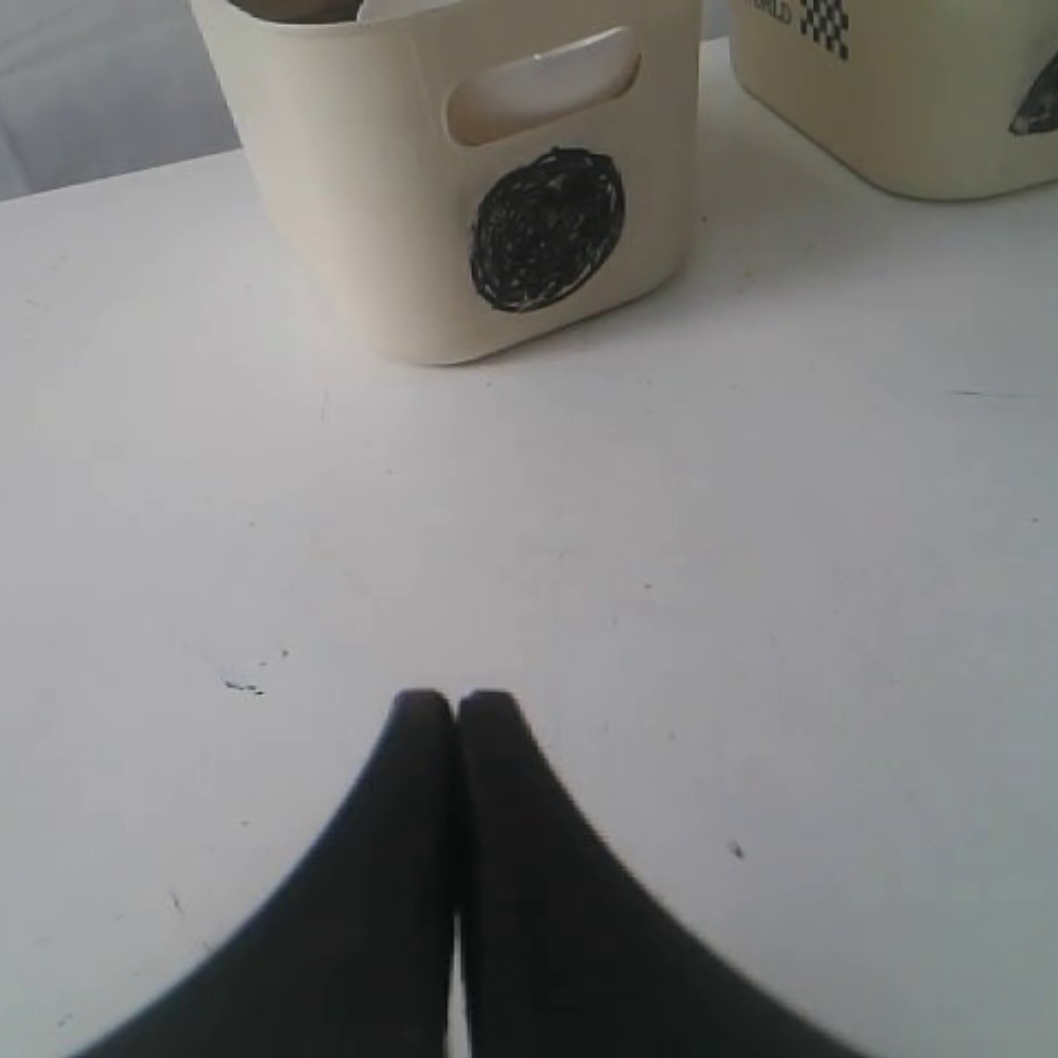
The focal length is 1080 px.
The real-world distance between the black scribbled circle near x=547, y=230 and the circle bin near x=466, y=230 is approximately 1.4 inches.
The black scribbled circle measures 2.6 inches across.
